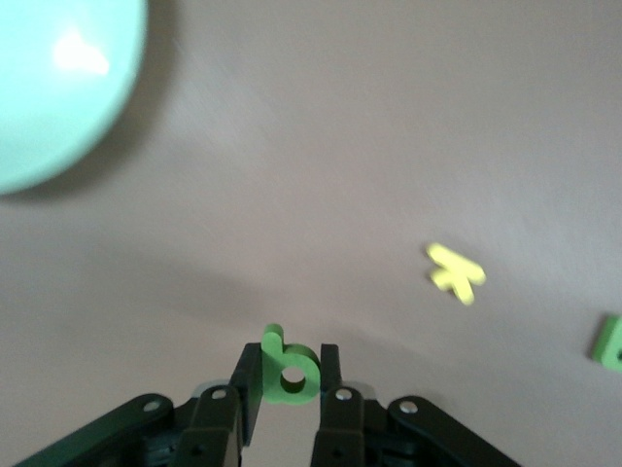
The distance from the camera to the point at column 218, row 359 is 23.2 cm.
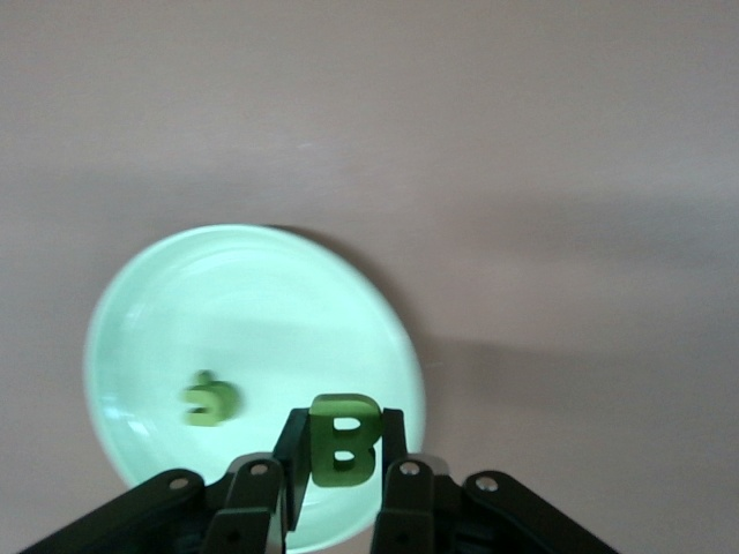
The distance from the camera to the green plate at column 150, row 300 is 26.9 cm.
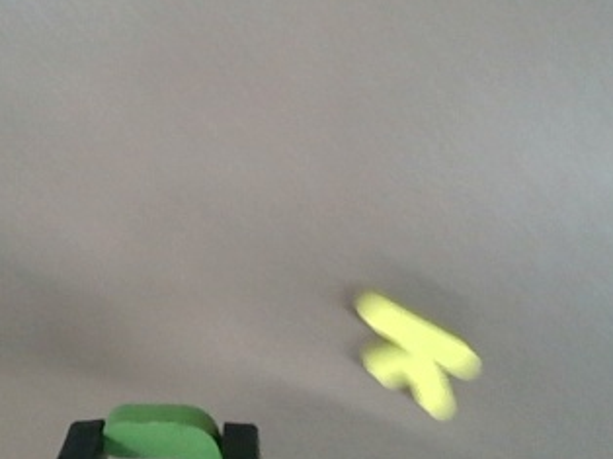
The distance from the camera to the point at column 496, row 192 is 21.4 cm.
